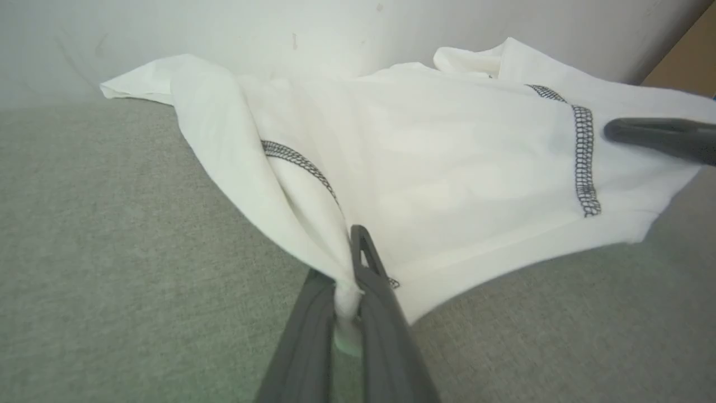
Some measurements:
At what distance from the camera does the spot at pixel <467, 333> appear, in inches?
around 5.1 in
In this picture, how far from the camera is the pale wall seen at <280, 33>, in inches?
around 14.4 in
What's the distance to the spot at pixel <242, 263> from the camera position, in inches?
around 5.5 in
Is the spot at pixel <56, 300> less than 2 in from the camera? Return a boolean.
false
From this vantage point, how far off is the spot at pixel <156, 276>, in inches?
around 5.1 in
